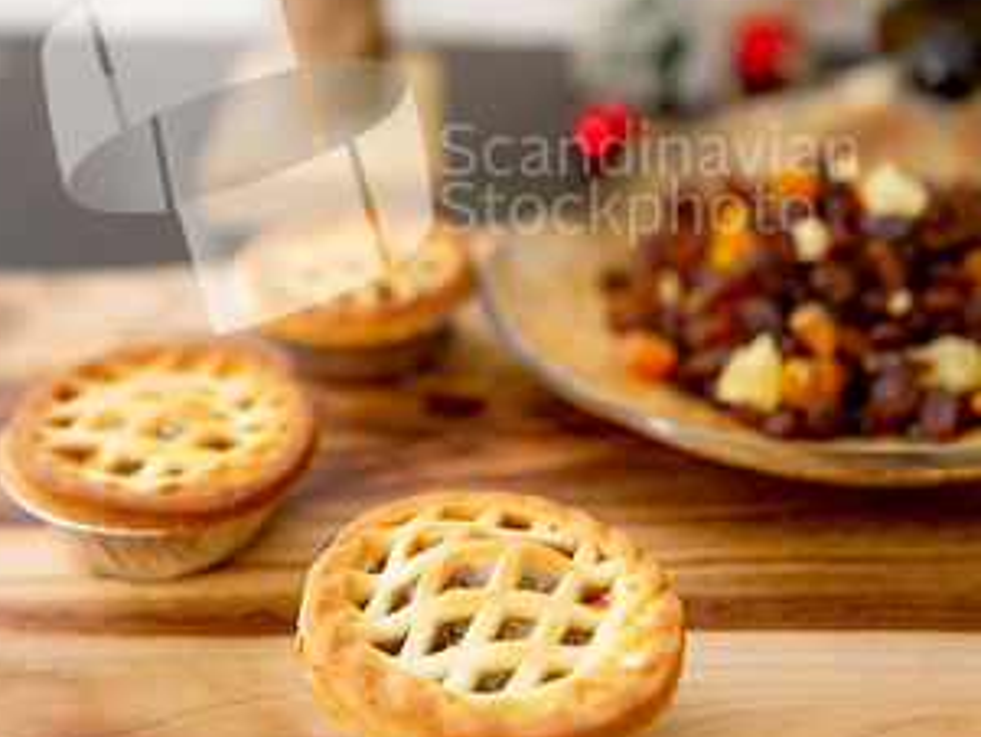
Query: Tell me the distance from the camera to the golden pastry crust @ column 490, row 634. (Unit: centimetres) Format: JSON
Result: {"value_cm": 34.5}
